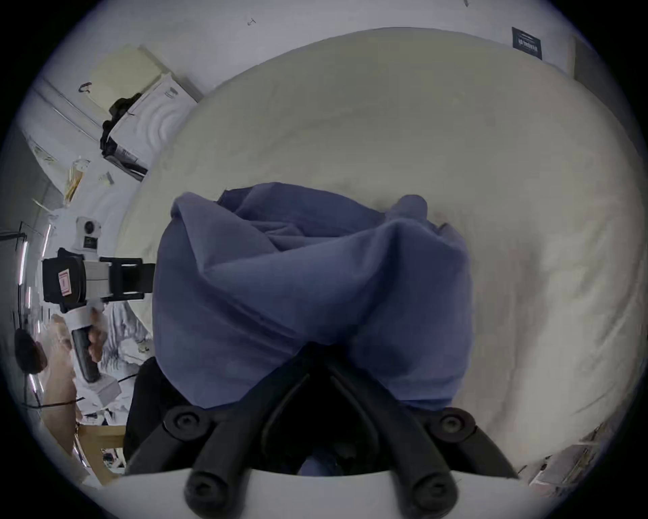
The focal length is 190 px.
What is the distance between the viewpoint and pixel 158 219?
27.8 cm

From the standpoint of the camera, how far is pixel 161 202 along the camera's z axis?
296 millimetres

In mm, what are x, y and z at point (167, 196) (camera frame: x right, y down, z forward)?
(-314, -127, 289)

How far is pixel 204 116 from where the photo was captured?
42.1cm

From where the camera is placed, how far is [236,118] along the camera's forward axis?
26.8 cm

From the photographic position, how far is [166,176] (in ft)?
1.11

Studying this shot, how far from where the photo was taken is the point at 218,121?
31.1cm

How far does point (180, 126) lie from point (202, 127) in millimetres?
590

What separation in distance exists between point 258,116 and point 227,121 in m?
0.11

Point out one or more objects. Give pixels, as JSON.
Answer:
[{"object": "shirt", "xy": [308, 280]}]

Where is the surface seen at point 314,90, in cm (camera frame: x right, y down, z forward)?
(-1.4, -23.8, 20.0)

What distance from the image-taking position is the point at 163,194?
0.998ft

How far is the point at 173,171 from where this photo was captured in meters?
0.32
